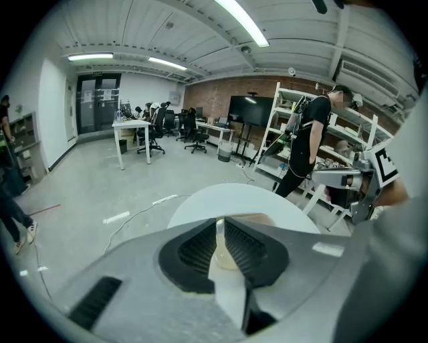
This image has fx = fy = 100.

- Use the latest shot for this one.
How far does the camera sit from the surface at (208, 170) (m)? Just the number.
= 1.94
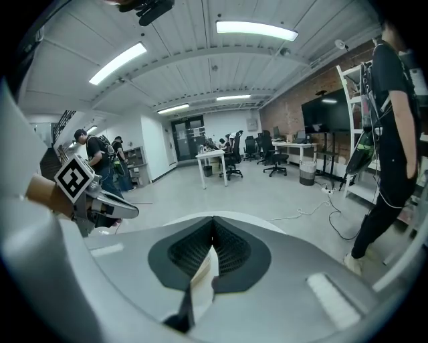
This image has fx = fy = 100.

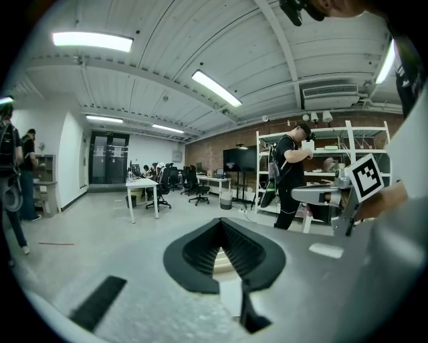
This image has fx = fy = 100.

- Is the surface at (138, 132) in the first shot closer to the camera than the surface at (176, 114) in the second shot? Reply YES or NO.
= YES
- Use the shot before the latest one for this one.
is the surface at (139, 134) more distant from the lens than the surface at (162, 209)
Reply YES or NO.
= YES
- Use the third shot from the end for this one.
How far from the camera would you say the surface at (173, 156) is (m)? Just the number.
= 2.23
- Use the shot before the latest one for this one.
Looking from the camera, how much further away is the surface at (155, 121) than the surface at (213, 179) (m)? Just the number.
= 0.76
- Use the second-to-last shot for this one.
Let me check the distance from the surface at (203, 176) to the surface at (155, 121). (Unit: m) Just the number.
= 2.96
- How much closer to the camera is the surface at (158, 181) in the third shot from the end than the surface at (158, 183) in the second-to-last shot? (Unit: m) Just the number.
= 1.70
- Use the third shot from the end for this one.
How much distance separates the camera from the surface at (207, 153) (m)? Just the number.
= 2.81
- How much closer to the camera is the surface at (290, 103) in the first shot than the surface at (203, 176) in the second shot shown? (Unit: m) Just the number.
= 1.50
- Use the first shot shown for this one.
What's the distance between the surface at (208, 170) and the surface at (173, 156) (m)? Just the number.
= 0.95
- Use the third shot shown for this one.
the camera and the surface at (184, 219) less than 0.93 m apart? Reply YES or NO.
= NO
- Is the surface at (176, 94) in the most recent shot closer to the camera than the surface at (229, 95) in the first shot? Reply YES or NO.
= YES
